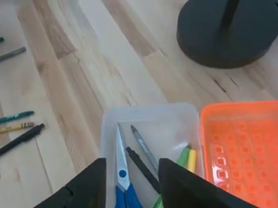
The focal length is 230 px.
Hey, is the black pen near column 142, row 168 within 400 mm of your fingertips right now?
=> yes
